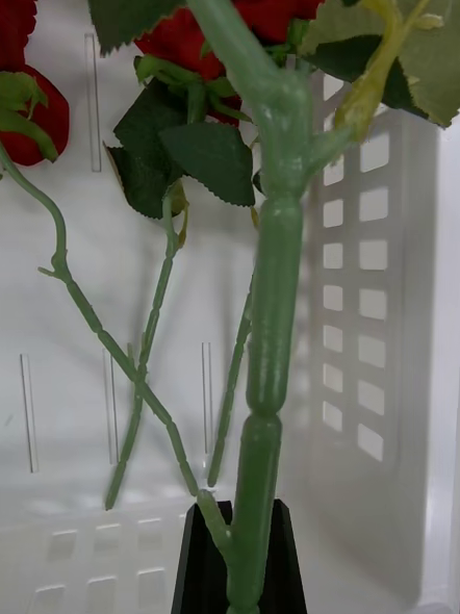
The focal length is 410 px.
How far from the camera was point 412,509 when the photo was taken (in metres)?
0.185

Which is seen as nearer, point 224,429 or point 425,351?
point 425,351

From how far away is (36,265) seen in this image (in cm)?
23.5

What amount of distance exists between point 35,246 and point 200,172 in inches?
4.43

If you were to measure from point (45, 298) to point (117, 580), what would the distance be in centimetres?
16.2

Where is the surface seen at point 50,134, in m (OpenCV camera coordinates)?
(-0.094, -0.090, 0.213)

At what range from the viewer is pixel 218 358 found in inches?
10.37

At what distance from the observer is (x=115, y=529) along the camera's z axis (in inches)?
9.94

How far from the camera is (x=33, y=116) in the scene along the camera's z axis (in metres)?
0.201

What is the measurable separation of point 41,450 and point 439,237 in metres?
0.244

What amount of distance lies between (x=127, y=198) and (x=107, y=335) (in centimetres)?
8.5

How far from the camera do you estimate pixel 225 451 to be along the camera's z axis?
269mm

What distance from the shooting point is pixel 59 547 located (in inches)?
9.31

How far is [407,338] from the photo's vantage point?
181mm

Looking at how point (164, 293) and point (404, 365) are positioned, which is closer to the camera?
point (404, 365)

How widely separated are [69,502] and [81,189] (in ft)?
0.622

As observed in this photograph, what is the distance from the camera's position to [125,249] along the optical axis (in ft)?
0.801

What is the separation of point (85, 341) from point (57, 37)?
17.1cm

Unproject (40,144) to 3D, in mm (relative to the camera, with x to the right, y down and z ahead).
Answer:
(-98, -85, 211)

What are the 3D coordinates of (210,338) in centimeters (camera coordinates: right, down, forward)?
(-1.2, 2.0, 26.1)

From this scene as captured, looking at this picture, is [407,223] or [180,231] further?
[180,231]
